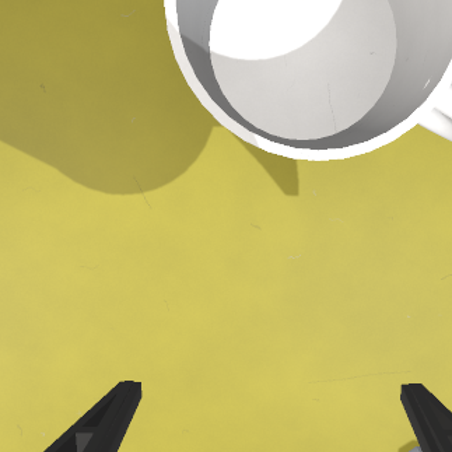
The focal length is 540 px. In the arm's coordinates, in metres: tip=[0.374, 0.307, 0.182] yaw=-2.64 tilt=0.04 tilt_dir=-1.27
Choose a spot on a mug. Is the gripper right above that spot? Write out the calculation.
Mug: at (328, 20)
Spot straight below the gripper: (271, 275)
Gap right in the image ≈ 0.023 m
Gap up in the image ≈ 0.112 m
Image right, in the arm's axes = (cos(yaw), sin(yaw)) = (cos(-2.64), sin(-2.64)) = (-0.877, -0.481)
Image up, in the arm's axes = (-sin(yaw), cos(yaw)) = (0.481, -0.877)
Move = gap right × image right + gap up × image up = 0.023 × (-0.877, -0.481) + 0.112 × (0.481, -0.877) = (0.034, -0.109) m
Goal = tip + move = (0.374, 0.307) + (0.034, -0.109) = (0.408, 0.198) m
Length of the move = √(0.034² + (-0.109)²) = 0.114 m
Lined up (within 0.02 m)? 0.114 ≥ 0.02, so no
